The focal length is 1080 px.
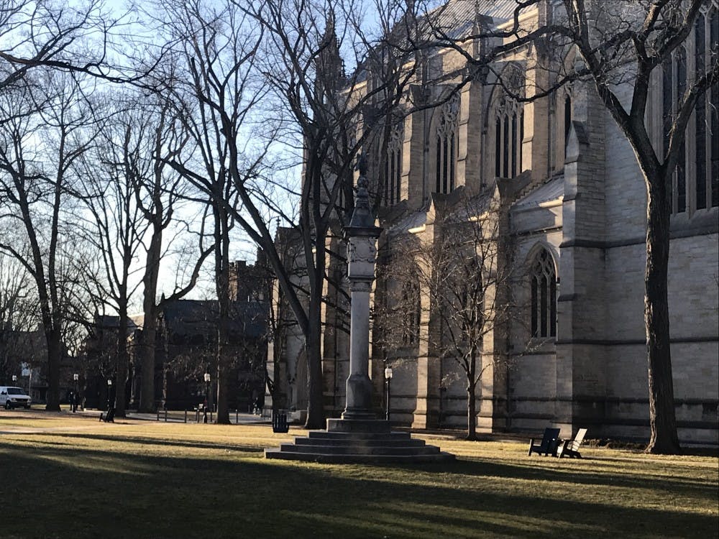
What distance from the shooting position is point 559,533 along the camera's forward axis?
475 inches

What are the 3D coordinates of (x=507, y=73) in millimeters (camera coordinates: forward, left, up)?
(43531, -5989, 7903)

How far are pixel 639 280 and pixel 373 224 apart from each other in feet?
47.3

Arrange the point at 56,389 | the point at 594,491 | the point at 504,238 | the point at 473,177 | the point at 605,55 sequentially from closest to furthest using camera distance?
1. the point at 594,491
2. the point at 605,55
3. the point at 504,238
4. the point at 473,177
5. the point at 56,389

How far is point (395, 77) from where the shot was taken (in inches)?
1240

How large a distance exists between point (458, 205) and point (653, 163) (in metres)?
19.4

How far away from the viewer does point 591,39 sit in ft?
117

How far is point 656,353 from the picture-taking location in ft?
83.7

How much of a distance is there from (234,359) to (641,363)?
61.2 ft

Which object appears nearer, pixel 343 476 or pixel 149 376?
pixel 343 476

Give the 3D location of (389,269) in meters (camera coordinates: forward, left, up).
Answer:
(41.16, -1.14, 0.01)

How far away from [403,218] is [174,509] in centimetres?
3794

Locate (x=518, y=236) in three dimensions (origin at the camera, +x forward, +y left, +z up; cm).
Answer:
(3991, -589, 124)

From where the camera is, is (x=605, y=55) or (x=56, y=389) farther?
(x=56, y=389)

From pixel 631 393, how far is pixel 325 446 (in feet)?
54.0

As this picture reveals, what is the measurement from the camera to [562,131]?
42594mm

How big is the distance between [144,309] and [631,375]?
27.0 m

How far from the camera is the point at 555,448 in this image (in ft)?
80.0

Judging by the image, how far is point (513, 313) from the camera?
127ft

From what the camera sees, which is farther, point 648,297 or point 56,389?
point 56,389

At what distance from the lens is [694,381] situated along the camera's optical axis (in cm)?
3256

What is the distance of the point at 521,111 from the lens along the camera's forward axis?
4519 centimetres

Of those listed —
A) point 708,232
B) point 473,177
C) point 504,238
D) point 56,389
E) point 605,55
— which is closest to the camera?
point 605,55
